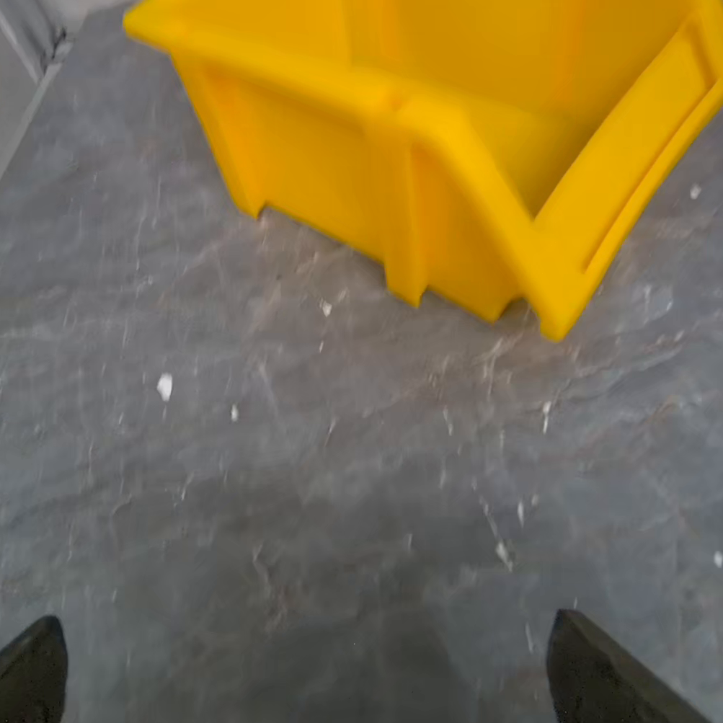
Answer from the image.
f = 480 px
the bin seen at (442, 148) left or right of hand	Right.
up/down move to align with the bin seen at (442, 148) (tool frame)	0.083 m up.
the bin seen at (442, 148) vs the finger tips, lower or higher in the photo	Higher.
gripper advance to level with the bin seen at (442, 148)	0.068 m.
